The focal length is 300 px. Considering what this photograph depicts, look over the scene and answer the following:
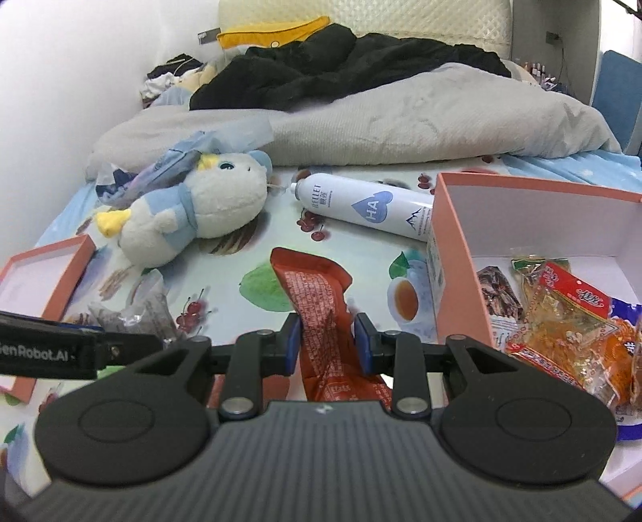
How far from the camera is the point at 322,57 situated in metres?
0.649

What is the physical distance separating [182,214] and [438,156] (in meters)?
0.416

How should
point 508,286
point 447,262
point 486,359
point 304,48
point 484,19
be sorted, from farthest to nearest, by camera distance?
1. point 484,19
2. point 304,48
3. point 508,286
4. point 447,262
5. point 486,359

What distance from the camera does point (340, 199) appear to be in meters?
0.377

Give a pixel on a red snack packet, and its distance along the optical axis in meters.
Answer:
[321, 309], 0.140 meters

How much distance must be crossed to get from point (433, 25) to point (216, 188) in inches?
67.94

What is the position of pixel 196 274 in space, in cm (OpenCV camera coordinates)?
(-16.8, 3.4, 36.3)

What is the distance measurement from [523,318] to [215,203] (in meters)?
0.372

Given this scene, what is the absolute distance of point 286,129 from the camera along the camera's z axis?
0.488m

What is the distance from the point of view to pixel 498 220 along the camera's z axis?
29.4cm

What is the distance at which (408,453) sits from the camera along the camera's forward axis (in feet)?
0.138

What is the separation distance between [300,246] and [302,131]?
22.4 centimetres

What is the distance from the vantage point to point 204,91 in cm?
66.7

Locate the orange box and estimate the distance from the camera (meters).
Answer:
(462,261), 0.196 meters

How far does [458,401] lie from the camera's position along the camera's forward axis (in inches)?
2.15

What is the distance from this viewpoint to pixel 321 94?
0.583 metres

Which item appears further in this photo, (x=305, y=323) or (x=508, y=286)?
(x=508, y=286)

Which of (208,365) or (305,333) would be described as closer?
(208,365)

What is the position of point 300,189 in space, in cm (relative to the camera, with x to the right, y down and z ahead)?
(-3.5, -8.3, 41.1)

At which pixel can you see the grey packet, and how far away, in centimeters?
[149, 309], 16.4 centimeters
